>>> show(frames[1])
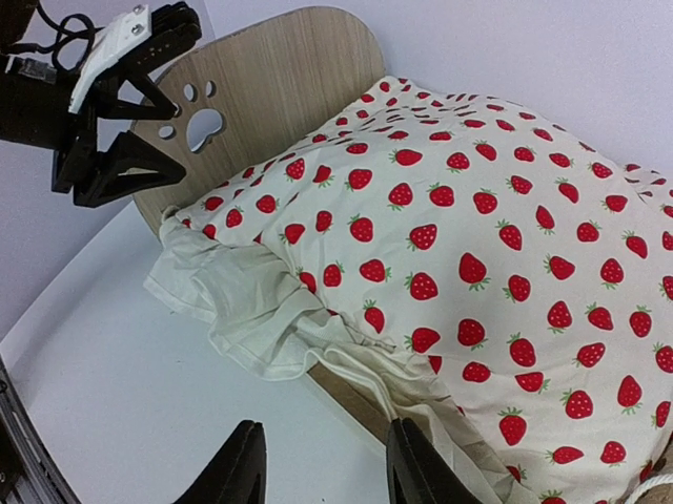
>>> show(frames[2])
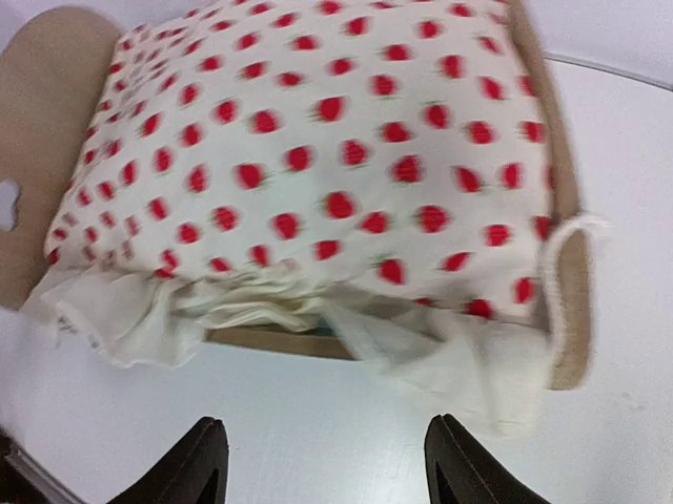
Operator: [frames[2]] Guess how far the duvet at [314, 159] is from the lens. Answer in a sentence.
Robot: The duvet at [314, 159] sits about 198 millimeters away.
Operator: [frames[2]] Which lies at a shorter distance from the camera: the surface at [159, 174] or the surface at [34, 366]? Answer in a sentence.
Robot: The surface at [159, 174] is nearer.
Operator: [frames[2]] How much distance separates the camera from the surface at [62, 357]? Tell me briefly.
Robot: Roughly 411 millimeters from the viewpoint.
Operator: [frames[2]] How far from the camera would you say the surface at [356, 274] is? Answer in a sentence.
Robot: I'd estimate 195 millimeters.
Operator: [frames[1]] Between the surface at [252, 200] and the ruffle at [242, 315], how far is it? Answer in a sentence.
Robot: That's roughly 94 millimeters.
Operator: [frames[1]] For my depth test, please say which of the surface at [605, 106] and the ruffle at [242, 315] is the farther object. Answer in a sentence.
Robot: The farther one is the surface at [605, 106].
